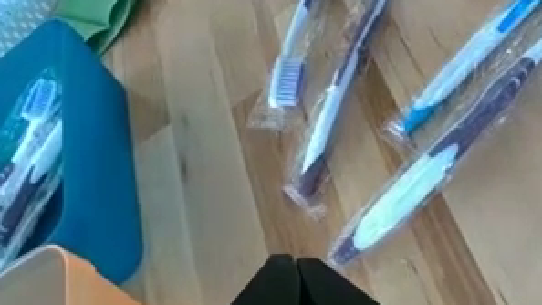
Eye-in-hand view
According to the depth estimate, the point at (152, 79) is forty-two centimetres from the camera.
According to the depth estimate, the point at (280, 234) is thirty centimetres from the camera.
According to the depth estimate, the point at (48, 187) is forty centimetres from the camera.
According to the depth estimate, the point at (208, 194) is thirty-four centimetres from the camera.
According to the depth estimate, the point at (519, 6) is twenty-eight centimetres from the camera.
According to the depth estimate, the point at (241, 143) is thirty-four centimetres from the camera.
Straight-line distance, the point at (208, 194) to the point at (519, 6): eighteen centimetres.
